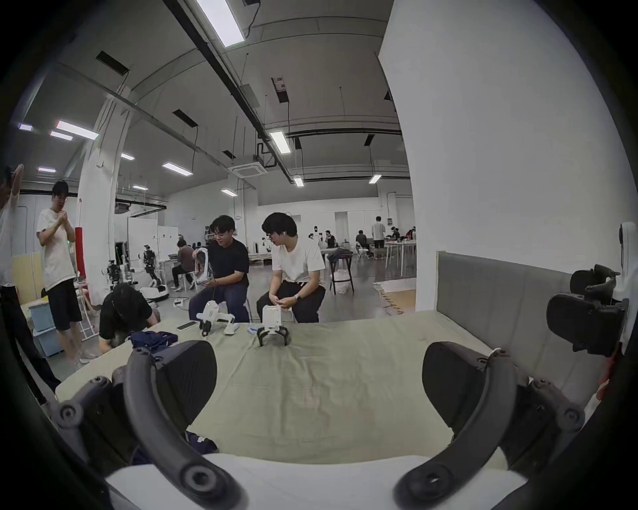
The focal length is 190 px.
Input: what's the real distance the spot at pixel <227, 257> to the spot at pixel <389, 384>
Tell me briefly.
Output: Roughly 158 centimeters.
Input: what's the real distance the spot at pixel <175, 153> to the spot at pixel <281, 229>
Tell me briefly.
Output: Roughly 796 centimeters.
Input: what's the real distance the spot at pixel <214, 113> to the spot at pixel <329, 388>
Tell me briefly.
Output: Roughly 706 centimeters.
